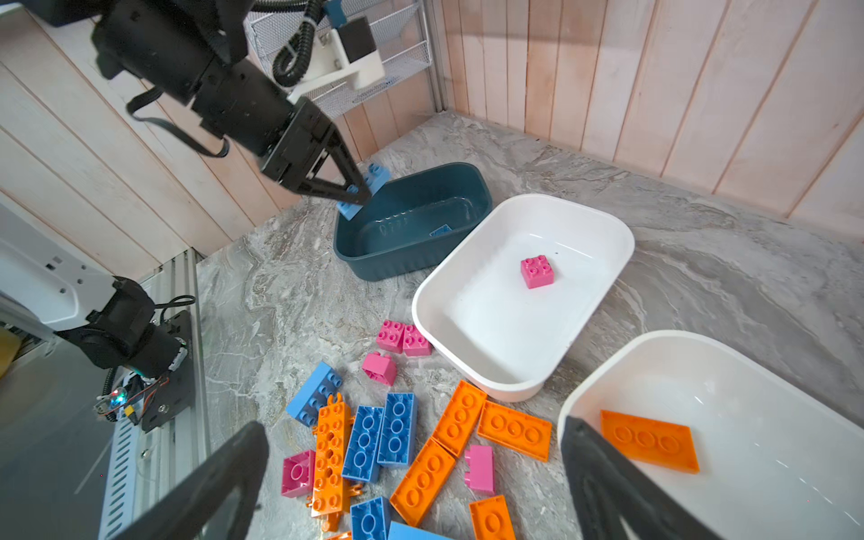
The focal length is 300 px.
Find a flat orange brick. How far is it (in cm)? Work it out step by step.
Location: (650, 441)
Opposite edges: (645, 463), (654, 420)
Size in the image = sqrt((654 - 645)^2 + (463 - 420)^2) = 44 px
Physical size ≈ 3.5 cm
Distance from the camera = focal length * physical size / size in the image = 300 * 3.5 / 44 = 23.9 cm
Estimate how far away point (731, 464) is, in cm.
24.0
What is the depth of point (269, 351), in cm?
44.9
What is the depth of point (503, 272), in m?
0.418
